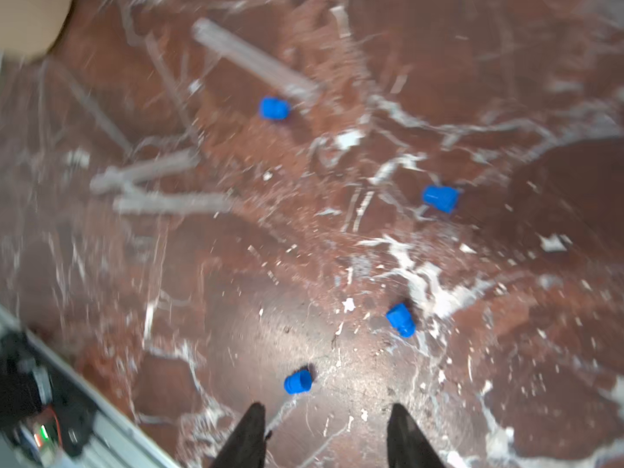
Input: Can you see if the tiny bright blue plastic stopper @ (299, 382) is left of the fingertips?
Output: yes
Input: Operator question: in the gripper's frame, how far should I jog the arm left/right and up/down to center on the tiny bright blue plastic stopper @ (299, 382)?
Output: The alignment correction needed for the tiny bright blue plastic stopper @ (299, 382) in the gripper's frame is 2.1 cm to the left and 11.0 cm down.
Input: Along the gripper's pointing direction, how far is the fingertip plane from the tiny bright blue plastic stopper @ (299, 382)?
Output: Ignoring sideways offset, the tiny bright blue plastic stopper @ (299, 382) is ahead of the fingertips along the gripper's axis by 10.6 cm.
